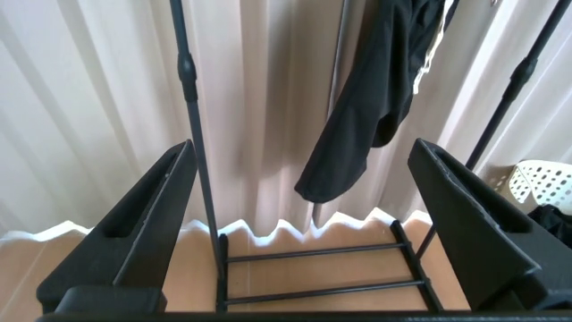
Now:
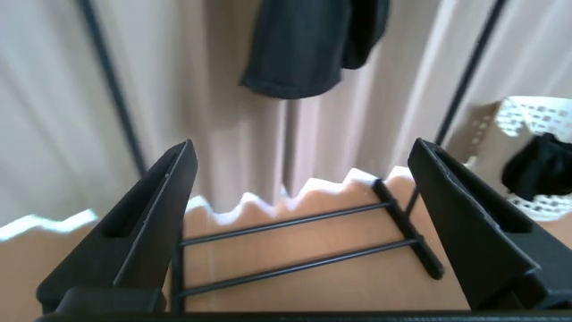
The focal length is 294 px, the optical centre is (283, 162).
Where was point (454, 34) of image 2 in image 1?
[473, 110]
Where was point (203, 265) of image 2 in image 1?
[242, 280]
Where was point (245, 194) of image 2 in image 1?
[280, 221]
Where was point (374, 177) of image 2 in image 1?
[393, 218]
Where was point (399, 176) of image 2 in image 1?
[416, 219]
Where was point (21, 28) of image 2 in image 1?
[137, 103]
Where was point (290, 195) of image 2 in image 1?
[318, 225]
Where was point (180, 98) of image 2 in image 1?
[239, 150]
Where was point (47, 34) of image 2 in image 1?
[152, 106]
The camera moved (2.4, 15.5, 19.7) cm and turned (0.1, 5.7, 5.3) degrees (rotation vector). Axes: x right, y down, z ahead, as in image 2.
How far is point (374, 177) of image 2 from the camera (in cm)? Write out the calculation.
Same point in image 1: (393, 218)
Lens distortion: small
With the camera's turn undone = (393, 218) rotated by (-0.1, -5.7, -5.3) degrees = (365, 208)
Parallax in y = 208 − 177 = 31 px
Pixels from centre = 208 − 162 = 46 px
Depth = (focal length × move down − pixels from centre × move ahead) ÷ parallax = (294 × 15.5 − 46 × 19.7) ÷ 31 = (4557 − 906.2) ÷ 31 = 3650.8 ÷ 31 = 117.8 cm
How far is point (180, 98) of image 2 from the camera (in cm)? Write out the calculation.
Same point in image 1: (239, 150)
Lens distortion: small
With the camera's turn undone = (239, 150) rotated by (-0.1, -5.7, -5.3) degrees = (208, 156)
Parallax in y = 156 − 98 = 58 px
Pixels from centre = 156 − 162 = -6 px
Depth = (focal length × move down − pixels from centre × move ahead) ÷ parallax = (294 × 15.5 − (-6) × 19.7) ÷ 58 = (4557 − (-118.2)) ÷ 58 = 4675.2 ÷ 58 = 80.6 cm
